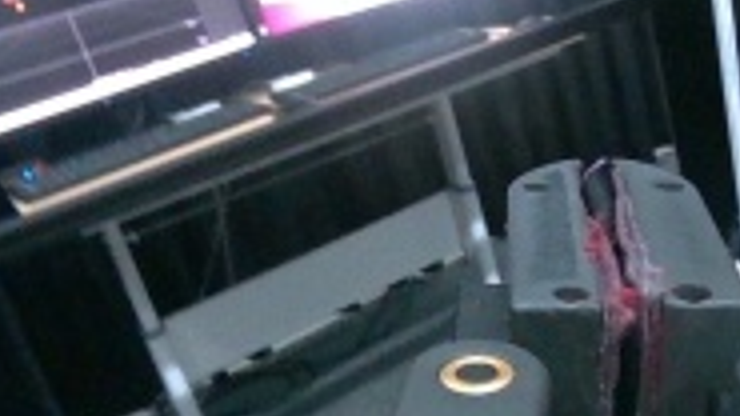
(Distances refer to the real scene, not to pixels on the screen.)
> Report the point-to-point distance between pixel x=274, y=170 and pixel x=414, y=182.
around 0.41 metres
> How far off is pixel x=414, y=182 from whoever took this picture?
around 2.42 metres
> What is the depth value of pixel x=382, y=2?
around 1.82 metres
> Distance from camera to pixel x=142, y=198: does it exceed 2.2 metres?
no
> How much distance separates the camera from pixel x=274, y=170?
around 2.22 metres
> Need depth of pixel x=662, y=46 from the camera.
around 1.65 metres
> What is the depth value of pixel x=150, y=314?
around 1.72 metres
